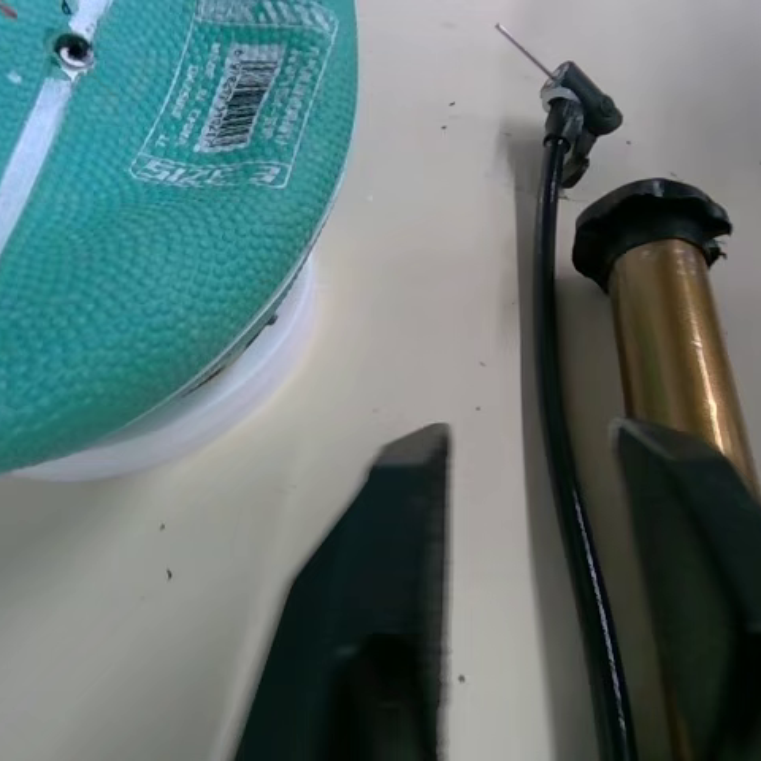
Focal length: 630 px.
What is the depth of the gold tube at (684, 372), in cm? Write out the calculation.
Physical size ≈ 2.6 cm
Opposite edges: (623, 387), (728, 362)
Size in the image = √((728 − 623)² + (387 − 362)²) = 108 px
Depth = focal length × physical size / size in the image = 630 × 2.6 / 108 = 15.2 cm
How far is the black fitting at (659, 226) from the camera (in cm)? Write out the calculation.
Physical size ≈ 4.2 cm
Opposite edges: (574, 247), (725, 211)
Size in the image = √((725 − 574)² + (247 − 211)²) = 155 px
Depth = focal length × physical size / size in the image = 630 × 4.2 / 155 = 17.1 cm
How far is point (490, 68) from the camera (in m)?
0.256
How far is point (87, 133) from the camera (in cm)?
10.8
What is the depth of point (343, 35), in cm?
13.4
